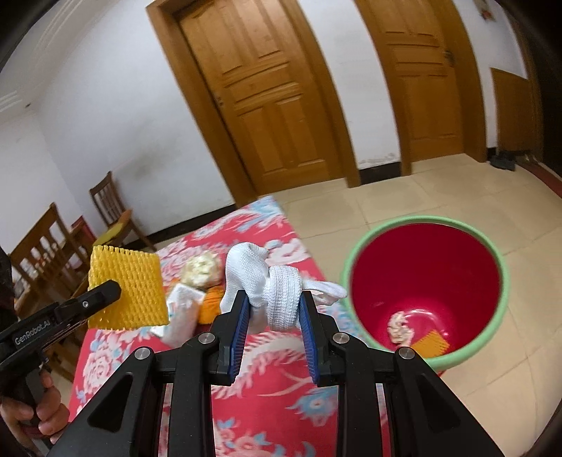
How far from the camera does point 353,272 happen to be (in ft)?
0.973

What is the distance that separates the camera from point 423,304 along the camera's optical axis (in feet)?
1.274

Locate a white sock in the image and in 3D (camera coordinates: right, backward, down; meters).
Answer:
[270, 285], at (-0.003, -0.116, 0.024)

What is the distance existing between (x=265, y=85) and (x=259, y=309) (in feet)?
5.589

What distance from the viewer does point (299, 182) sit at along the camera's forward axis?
1.808 meters

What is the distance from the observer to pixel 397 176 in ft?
4.662

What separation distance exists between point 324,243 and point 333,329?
3.689 ft

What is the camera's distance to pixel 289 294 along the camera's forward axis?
0.381 ft

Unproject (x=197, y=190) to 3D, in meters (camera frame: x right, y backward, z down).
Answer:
(-0.647, -1.670, -0.414)

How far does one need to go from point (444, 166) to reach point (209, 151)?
187.4 cm

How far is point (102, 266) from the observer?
0.148 meters

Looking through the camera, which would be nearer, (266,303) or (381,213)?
(266,303)

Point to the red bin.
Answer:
(502,292)

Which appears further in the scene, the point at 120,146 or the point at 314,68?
the point at 120,146

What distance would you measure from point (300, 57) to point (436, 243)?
155.4 centimetres

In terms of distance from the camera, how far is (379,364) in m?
0.064

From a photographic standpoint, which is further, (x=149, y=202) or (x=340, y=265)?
(x=149, y=202)

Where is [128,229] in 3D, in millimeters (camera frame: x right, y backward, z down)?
(-1322, -1625, -107)

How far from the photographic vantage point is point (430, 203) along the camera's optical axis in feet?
3.541
